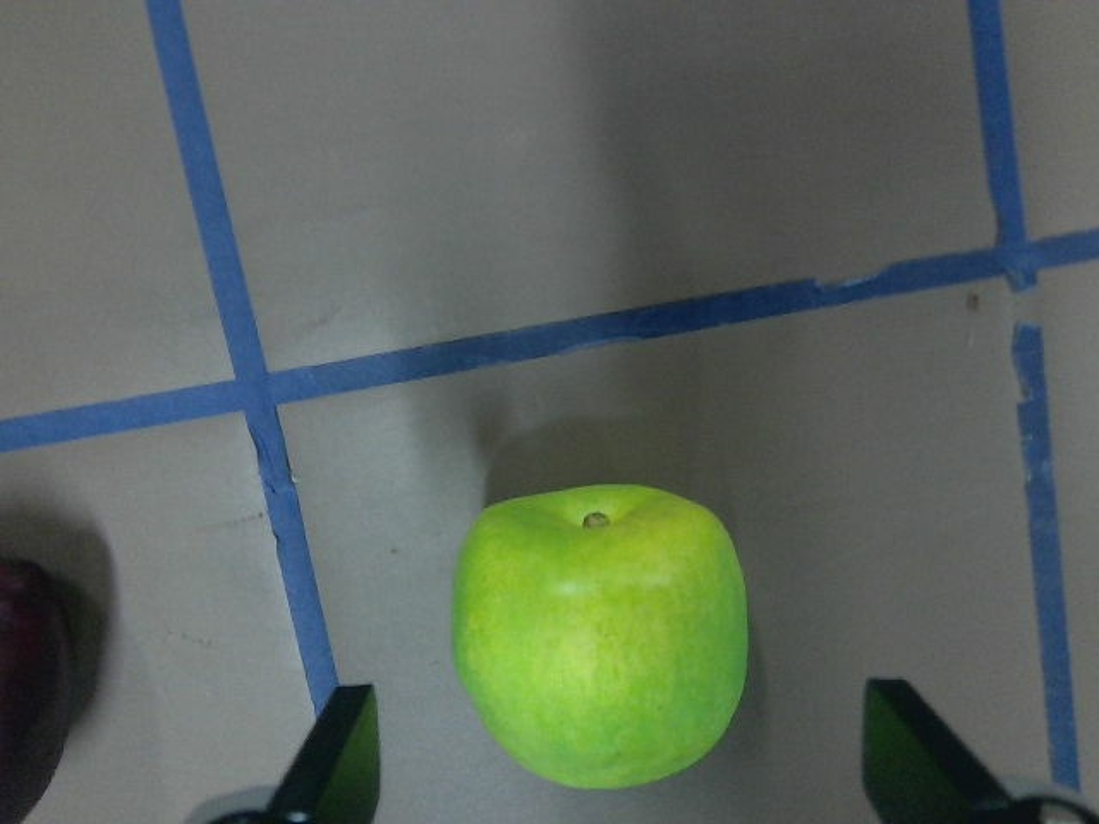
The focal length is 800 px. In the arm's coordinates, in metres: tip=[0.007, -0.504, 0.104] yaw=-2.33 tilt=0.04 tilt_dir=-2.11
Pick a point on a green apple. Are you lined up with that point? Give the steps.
Green apple: at (601, 610)
Where the gripper would land: (605, 653)
Gap right in the picture ≈ 0.000 m
Gap up in the picture ≈ 0.009 m
Picture right, in the arm's axes = (cos(yaw), sin(yaw)) = (cos(-2.33), sin(-2.33)) = (-0.688, -0.725)
Picture up, in the arm's axes = (-sin(yaw), cos(yaw)) = (0.725, -0.688)
Move = gap right × picture right + gap up × picture up = 0.000 × (-0.688, -0.725) + 0.009 × (0.725, -0.688) = (0.007, -0.006) m
Target = tip + move = (0.007, -0.504) + (0.007, -0.006) = (0.014, -0.510) m
Distance to move = √(0.007² + (-0.006)²) = 0.009 m
Lined up (within 0.02 m)? 0.009 < 0.02, so yes
